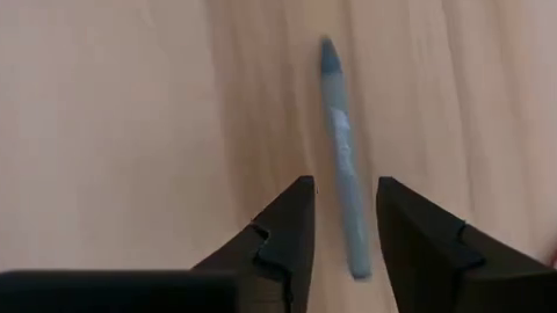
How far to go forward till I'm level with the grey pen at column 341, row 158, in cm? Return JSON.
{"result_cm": 2.9}
